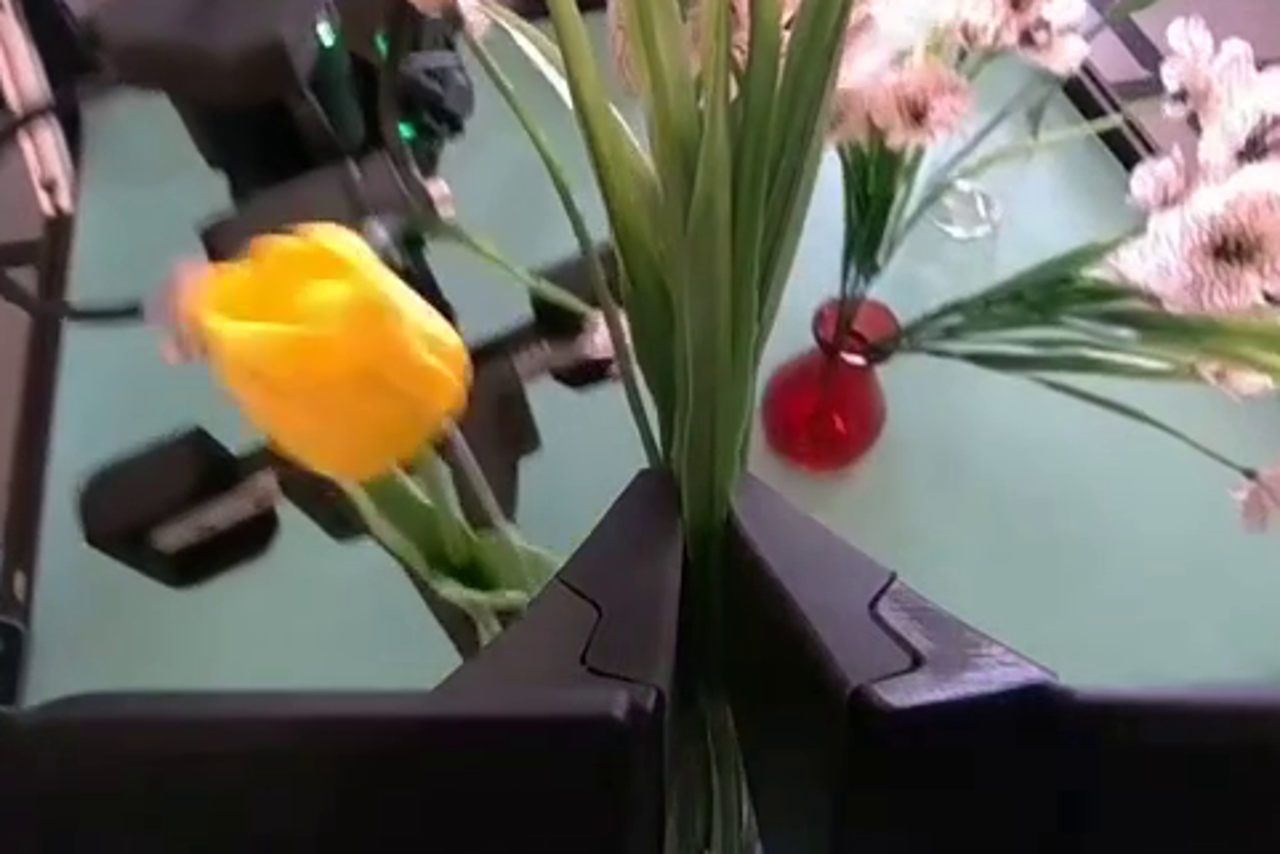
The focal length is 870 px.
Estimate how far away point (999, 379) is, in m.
0.534
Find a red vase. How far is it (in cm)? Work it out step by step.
Position in the image: (826, 405)
Edges: (774, 376), (882, 391)
Size in the image = √((882 - 774)² + (391 - 376)²) = 109 px
Actual size ≈ 5.8 cm
Distance from the camera = focal length × actual size / size in the image = 870 × 5.8 / 109 = 46.3 cm
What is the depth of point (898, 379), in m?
0.533
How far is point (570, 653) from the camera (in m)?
0.062
